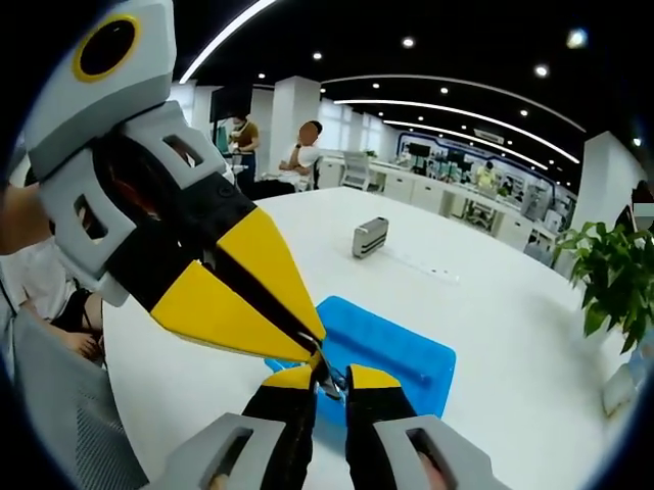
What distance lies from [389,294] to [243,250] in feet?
1.10

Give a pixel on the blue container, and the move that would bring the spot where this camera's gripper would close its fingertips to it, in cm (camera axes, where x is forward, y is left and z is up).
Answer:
(399,352), offset (11.0, -7.9, -5.2)

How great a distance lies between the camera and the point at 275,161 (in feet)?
12.04

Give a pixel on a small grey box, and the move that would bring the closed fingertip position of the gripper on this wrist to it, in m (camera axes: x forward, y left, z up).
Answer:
[370, 235], offset (0.328, -0.081, 0.112)

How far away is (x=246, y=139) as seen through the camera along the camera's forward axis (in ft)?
6.54

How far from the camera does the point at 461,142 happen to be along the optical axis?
168.29 inches

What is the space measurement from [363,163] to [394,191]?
22.37 inches

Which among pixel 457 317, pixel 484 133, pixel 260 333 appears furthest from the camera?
pixel 484 133

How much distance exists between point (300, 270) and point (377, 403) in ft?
1.14

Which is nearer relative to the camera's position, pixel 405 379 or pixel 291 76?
pixel 405 379

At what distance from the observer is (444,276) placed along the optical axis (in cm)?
43.2

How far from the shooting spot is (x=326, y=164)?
3019mm

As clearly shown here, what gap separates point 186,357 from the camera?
0.666ft

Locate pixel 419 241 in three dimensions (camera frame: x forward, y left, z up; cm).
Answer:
(58.7, -25.8, 5.1)

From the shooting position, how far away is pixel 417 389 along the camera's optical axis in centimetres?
20.3

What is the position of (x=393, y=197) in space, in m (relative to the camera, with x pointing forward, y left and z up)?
(2.542, -0.792, 0.769)

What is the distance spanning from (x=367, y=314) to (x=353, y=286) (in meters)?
0.13

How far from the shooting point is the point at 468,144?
418.9 cm

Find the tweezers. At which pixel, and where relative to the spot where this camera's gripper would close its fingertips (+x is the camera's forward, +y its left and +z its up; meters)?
(325, 376), offset (-0.040, 0.006, 0.010)
